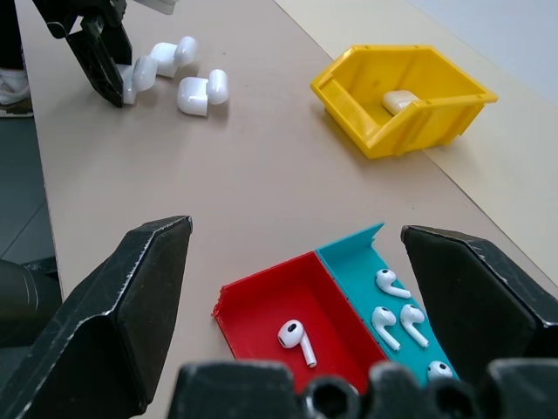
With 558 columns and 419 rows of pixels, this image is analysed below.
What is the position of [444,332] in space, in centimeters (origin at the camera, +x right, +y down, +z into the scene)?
(4.1, 2.9, 8.2)

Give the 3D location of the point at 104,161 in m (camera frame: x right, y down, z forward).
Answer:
(-0.144, -0.041, 0.291)

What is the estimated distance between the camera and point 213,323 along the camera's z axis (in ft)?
0.73

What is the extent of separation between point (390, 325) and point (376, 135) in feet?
0.60

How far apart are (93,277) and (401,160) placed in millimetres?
373

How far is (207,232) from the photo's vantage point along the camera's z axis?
26.7 cm

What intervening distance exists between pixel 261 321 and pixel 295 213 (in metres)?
0.10

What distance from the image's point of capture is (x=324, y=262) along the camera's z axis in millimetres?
238

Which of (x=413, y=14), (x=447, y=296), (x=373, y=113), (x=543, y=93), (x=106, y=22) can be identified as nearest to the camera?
(x=447, y=296)

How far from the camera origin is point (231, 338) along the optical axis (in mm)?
218

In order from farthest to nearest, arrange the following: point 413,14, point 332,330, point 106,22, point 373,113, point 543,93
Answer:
point 413,14, point 543,93, point 373,113, point 106,22, point 332,330

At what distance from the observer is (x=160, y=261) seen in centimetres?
7.5

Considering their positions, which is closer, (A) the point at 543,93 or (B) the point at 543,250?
(B) the point at 543,250

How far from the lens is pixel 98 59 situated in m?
0.29

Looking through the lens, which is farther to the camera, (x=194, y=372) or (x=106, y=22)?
(x=106, y=22)

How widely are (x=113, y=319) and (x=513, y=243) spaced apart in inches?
15.24

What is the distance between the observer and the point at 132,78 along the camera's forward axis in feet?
1.08

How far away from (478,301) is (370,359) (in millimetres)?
164

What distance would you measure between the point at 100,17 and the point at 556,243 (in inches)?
19.14

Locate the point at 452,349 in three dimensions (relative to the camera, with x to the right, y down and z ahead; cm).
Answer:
(4.1, 3.2, 7.8)

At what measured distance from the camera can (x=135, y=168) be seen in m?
0.29

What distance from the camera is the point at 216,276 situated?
24.4 cm

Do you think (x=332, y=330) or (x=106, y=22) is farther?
(x=106, y=22)
